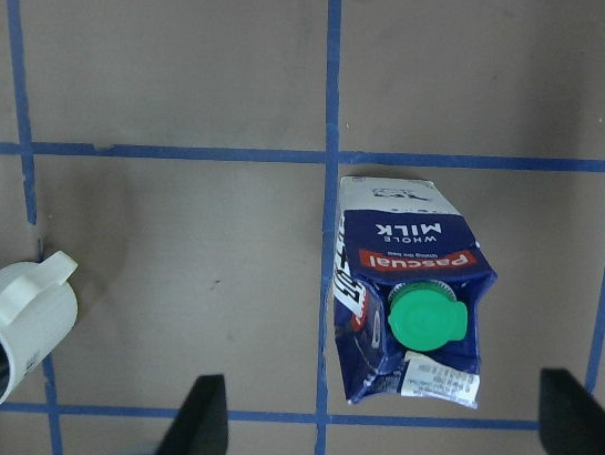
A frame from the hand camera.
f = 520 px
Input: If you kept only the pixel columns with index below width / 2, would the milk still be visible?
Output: No
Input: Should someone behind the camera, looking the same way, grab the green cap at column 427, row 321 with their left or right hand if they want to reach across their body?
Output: Left
